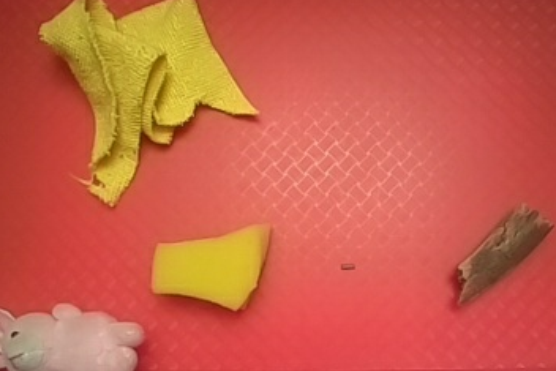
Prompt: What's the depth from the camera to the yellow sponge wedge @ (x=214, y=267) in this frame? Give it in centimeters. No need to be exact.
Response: The yellow sponge wedge @ (x=214, y=267) sits about 27cm away.

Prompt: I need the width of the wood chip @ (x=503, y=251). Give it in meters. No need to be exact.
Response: Approximately 0.02m.

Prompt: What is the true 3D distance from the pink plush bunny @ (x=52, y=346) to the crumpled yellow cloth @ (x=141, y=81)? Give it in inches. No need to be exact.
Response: Roughly 6in.

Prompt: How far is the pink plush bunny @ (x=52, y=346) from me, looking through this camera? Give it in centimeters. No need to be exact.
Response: Maybe 26cm.

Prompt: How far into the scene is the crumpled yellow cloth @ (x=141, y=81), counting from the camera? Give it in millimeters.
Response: I'd say 272mm.

